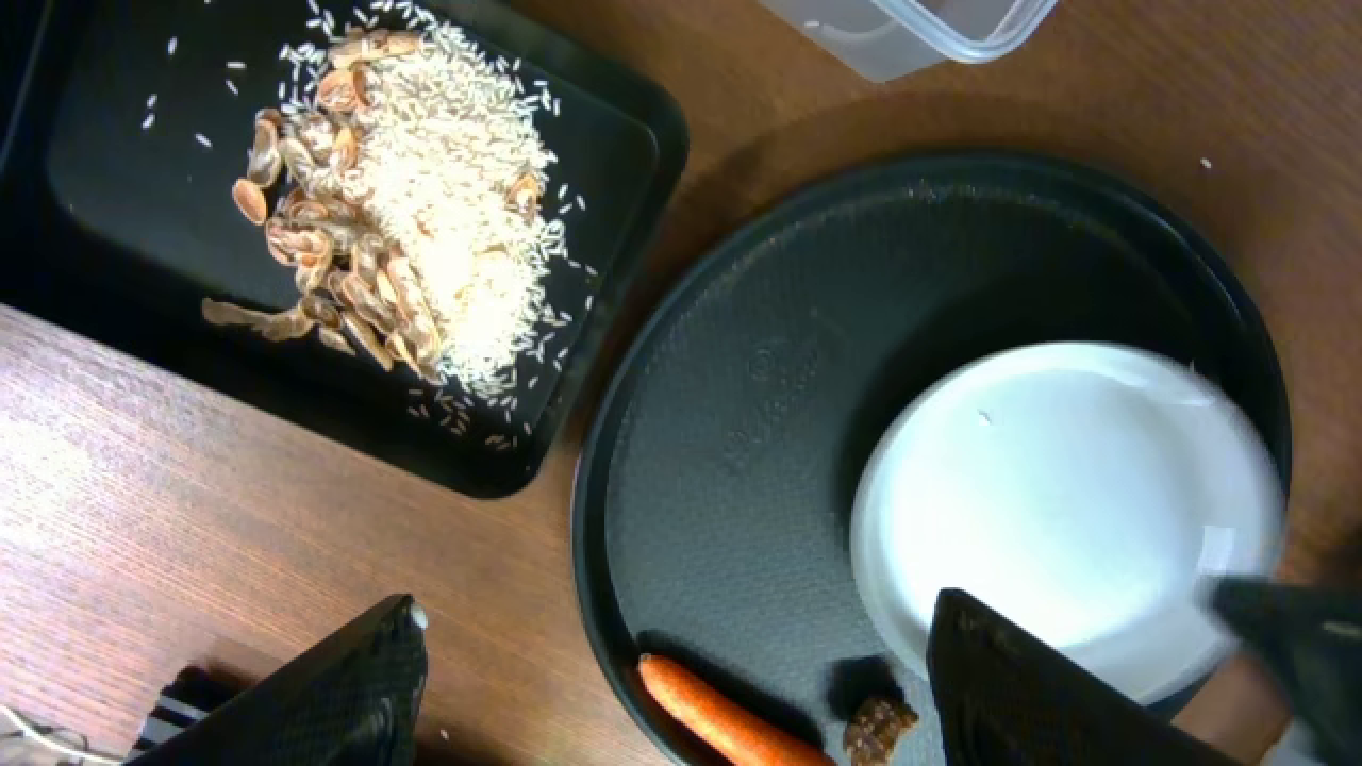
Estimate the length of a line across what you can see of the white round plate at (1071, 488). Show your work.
Actual size ≈ 21.9 cm
Edges: (858, 489), (1276, 542)
Size in the image = √((1276 - 858)² + (542 - 489)²) = 421 px
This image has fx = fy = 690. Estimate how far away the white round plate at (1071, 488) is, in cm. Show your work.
Distance from the camera = focal length · actual size / size in the image = 690 · 21.9 / 421 = 35.9 cm
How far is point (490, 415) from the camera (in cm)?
32.8
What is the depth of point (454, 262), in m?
0.308
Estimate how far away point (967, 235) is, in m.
0.327
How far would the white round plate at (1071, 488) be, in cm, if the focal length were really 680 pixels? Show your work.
Distance from the camera = focal length · actual size / size in the image = 680 · 21.9 / 421 = 35.4 cm
